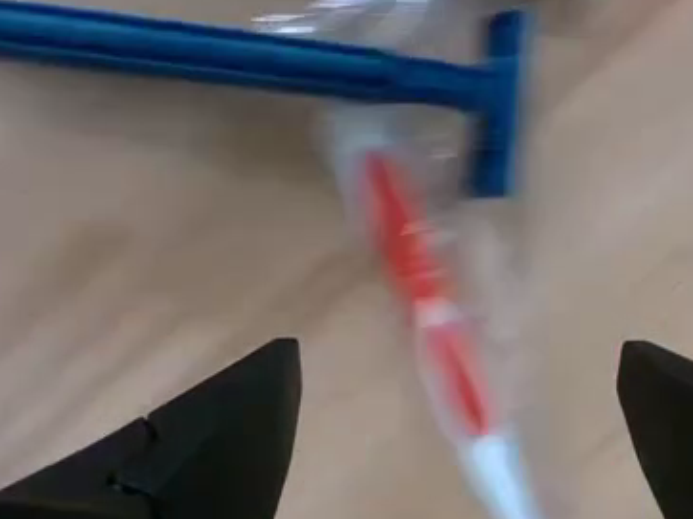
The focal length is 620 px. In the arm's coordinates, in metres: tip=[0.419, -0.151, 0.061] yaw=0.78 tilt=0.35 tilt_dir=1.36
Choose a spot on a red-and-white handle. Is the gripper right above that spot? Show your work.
Red-and-white handle: at (435, 328)
Spot straight below the gripper: (390, 315)
Error right in the image ≈ 0.010 m
Error up in the image ≈ -0.003 m
Image right, in the arm's axes = (cos(yaw), sin(yaw)) = (cos(0.78), sin(0.78)) = (0.711, 0.703)
Image up, in the arm's axes = (-sin(yaw), cos(yaw)) = (-0.703, 0.711)
Move = error right * image right + error up * image up = 0.010 * (0.711, 0.703) + (-0.003) * (-0.703, 0.711) = (0.009, 0.005) m
Goal = tip + move = (0.419, -0.151) + (0.009, 0.005) = (0.428, -0.146) m
Length of the move = sqrt(0.009^2 + 0.005^2) = 0.010 m
Lined up (within 0.02 m)? 0.010 < 0.02, so yes
